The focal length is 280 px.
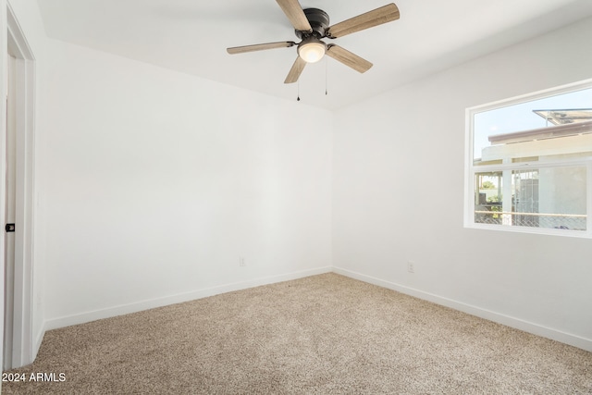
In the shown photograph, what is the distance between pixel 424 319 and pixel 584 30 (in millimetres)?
2634

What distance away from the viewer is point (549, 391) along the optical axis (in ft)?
5.53

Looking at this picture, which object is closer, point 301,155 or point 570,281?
point 570,281

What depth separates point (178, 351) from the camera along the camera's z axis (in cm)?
209

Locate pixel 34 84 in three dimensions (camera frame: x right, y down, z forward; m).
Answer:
(-1.80, -0.78, 1.95)

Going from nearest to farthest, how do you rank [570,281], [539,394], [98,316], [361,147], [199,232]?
[539,394] → [570,281] → [98,316] → [199,232] → [361,147]

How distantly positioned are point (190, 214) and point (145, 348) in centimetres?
137

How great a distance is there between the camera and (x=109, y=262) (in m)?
2.67

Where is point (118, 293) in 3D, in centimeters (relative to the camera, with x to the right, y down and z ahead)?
(-170, 92, 271)

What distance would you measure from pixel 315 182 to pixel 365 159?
0.80m

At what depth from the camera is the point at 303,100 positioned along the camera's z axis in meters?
3.88

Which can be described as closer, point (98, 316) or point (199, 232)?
point (98, 316)

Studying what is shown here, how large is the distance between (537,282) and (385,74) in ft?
7.87

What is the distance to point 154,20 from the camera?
2.19 m

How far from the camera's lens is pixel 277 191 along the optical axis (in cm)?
379

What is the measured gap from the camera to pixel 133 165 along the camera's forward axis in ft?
9.16

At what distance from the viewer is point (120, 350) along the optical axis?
210cm

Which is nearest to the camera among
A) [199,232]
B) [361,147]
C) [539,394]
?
[539,394]

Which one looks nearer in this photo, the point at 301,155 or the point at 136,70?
the point at 136,70

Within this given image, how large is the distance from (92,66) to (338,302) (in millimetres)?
3320

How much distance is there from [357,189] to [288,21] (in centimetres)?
232

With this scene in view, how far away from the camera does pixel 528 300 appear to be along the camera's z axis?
2402mm

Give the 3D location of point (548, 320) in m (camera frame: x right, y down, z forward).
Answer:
(2.06, 1.00, 2.30)
